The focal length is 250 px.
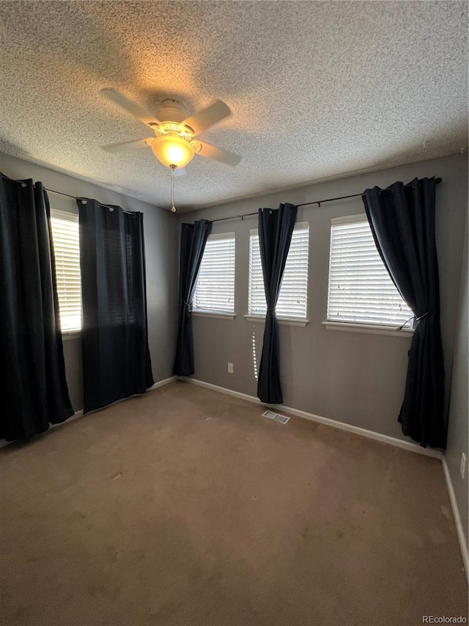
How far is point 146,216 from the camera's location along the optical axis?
3289 mm

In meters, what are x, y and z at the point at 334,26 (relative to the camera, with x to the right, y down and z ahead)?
(0.41, -1.18, 1.03)

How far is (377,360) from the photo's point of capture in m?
2.34

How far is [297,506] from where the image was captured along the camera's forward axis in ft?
5.36

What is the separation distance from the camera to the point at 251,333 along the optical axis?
3119 millimetres

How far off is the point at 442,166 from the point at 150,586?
334cm

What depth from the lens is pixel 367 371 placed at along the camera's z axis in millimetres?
2396

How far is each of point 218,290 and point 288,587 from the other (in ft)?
9.10

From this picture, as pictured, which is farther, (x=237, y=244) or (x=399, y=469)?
(x=237, y=244)

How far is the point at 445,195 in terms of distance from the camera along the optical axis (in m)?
1.99

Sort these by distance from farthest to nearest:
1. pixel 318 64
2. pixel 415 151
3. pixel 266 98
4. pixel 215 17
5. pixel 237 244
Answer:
pixel 237 244, pixel 415 151, pixel 266 98, pixel 318 64, pixel 215 17

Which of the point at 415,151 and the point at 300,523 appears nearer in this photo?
the point at 300,523

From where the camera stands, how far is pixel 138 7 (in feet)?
3.16

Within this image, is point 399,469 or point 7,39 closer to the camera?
point 7,39

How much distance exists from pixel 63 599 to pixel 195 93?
2.60 m

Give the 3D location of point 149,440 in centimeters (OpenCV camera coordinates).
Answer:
(-79, 119, 233)

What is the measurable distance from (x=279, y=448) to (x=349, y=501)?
66 cm

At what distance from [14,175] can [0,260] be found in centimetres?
78

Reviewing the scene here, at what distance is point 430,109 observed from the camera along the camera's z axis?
58.9 inches

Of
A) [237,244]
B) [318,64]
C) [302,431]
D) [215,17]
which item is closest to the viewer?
[215,17]

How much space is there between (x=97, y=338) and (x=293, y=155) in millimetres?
2624

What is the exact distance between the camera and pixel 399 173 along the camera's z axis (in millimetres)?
2186

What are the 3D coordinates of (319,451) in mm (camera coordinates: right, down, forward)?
(743, 1216, 2189)
